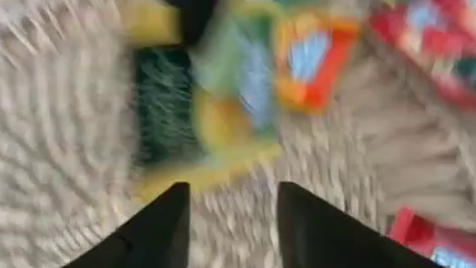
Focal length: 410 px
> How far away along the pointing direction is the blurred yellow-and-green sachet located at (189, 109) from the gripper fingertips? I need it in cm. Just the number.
11.2
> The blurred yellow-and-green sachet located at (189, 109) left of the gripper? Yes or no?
yes
